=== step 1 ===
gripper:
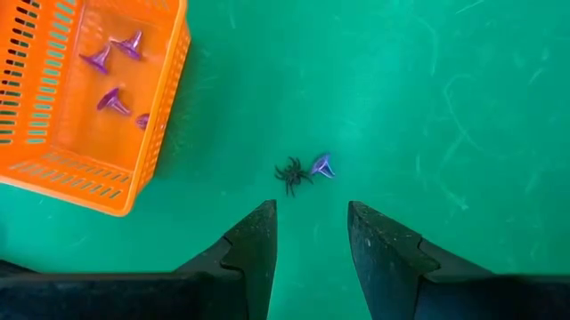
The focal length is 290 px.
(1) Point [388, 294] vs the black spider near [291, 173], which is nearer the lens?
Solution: point [388, 294]
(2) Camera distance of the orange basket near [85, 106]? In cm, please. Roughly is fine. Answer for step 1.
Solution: ~23 centimeters
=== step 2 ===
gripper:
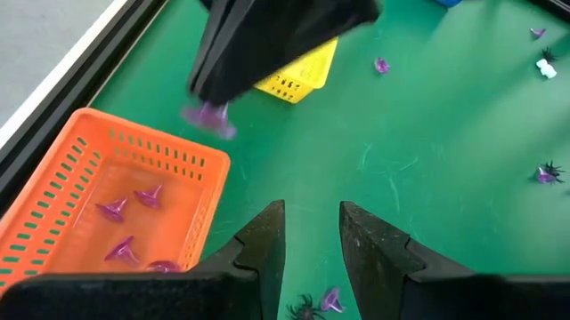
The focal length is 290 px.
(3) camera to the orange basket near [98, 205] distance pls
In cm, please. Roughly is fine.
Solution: ~22 centimeters
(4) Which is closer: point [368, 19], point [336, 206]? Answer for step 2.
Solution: point [368, 19]
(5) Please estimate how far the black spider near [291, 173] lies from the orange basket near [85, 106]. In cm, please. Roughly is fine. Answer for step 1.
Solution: ~18 centimeters
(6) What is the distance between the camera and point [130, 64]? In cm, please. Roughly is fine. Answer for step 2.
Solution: ~28 centimeters
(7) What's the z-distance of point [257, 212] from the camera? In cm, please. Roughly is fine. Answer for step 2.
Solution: ~27 centimeters
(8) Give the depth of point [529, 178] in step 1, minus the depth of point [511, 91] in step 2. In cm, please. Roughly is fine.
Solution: -20 centimeters
